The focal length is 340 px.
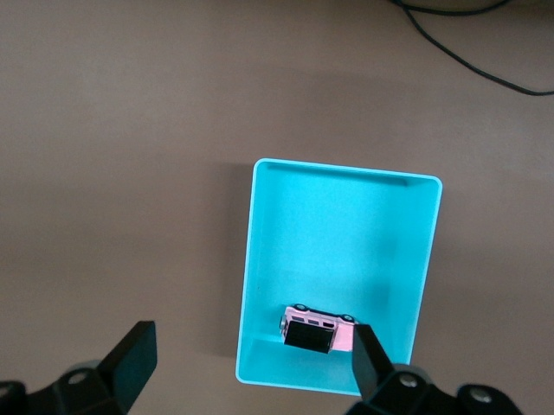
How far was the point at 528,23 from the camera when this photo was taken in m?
0.48

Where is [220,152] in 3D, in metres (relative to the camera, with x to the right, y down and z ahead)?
(-0.092, -0.088, 0.526)

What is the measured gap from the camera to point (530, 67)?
49.1 centimetres

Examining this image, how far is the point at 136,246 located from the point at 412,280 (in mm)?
435

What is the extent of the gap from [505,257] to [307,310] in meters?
0.33

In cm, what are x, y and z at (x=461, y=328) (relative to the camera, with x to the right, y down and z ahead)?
(30.7, 20.1, 55.8)

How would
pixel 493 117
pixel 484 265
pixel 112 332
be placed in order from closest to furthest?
pixel 493 117 → pixel 484 265 → pixel 112 332

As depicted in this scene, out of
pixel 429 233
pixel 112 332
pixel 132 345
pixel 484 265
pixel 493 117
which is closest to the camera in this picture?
pixel 132 345

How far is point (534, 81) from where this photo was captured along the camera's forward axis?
0.49 meters

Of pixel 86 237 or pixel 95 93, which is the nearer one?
pixel 95 93

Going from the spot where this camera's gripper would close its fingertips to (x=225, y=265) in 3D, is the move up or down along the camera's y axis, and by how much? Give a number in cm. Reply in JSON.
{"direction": "down", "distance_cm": 3.5}

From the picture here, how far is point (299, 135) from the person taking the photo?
0.52 meters

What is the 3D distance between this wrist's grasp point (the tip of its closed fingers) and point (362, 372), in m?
0.06

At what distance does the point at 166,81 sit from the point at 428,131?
16.11 inches

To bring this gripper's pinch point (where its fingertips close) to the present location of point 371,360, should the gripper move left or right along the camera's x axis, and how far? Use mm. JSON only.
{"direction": "right", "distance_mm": 43}

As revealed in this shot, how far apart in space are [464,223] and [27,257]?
727 mm

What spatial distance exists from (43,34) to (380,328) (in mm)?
709

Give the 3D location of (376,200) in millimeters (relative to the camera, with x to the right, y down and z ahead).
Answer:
(153, -14, 529)

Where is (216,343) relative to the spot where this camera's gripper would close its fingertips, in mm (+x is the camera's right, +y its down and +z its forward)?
(-97, 174, 415)

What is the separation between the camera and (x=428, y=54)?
49.3 centimetres

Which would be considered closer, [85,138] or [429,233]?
[429,233]

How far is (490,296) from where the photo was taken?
54.8 centimetres

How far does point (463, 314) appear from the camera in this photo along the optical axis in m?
0.55

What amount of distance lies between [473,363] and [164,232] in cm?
57.0

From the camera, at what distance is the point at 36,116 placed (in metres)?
0.53

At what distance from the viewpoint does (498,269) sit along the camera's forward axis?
1.773ft
